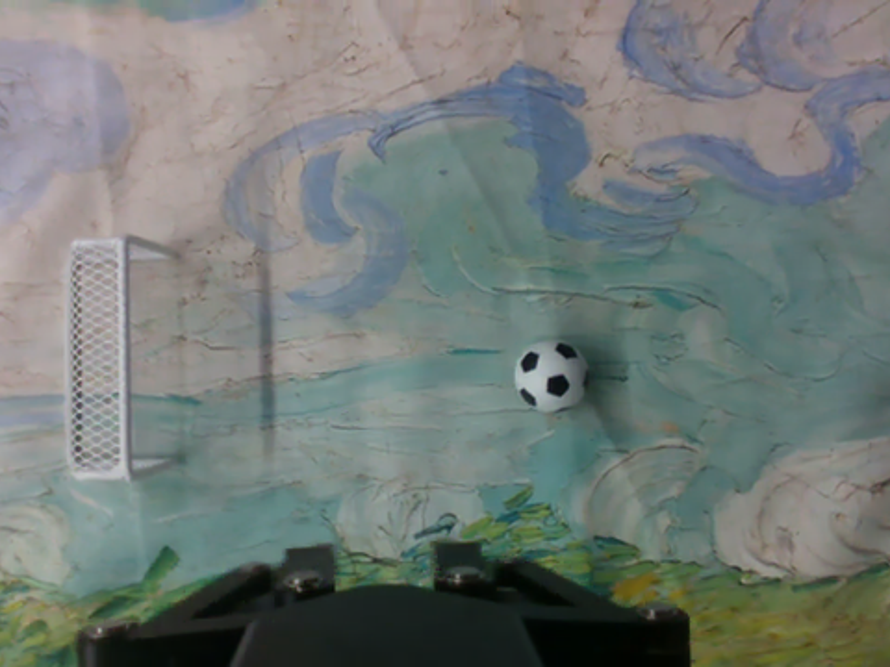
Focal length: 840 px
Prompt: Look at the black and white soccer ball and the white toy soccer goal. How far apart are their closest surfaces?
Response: 16.4 cm

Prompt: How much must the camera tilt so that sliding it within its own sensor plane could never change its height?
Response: 3°

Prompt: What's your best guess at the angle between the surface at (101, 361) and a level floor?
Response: 7°

